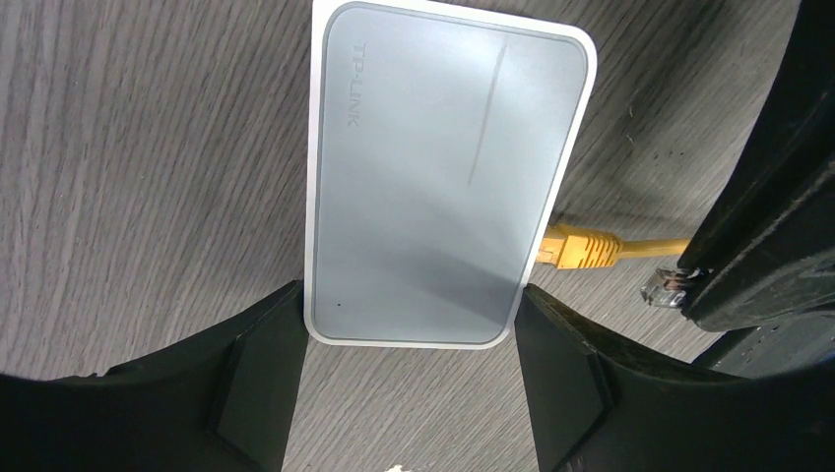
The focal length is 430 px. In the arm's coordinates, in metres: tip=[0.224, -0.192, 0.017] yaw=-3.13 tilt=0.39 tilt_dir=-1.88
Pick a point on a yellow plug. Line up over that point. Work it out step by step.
Yellow plug: pixel (575, 248)
Where the gripper would land: (408, 288)
Offset right in the image ≈ 0.053 m
Offset up in the image ≈ 0.018 m
Image right, in the arm's axes = (cos(yaw), sin(yaw)) = (cos(-3.13), sin(-3.13)) = (-1.000, -0.012)
Image up, in the arm's axes = (-sin(yaw), cos(yaw)) = (0.012, -1.000)
Move = offset right × image right + offset up × image up = 0.053 × (-1.000, -0.012) + 0.018 × (0.012, -1.000) = (-0.053, -0.019) m
New position = tip + move = (0.224, -0.192) + (-0.053, -0.019) = (0.171, -0.211) m
Length of the move = √((-0.053)² + (-0.019)²) = 0.056 m
Lined up to begin with (within 0.02 m)? 0.056 ≥ 0.02, so no
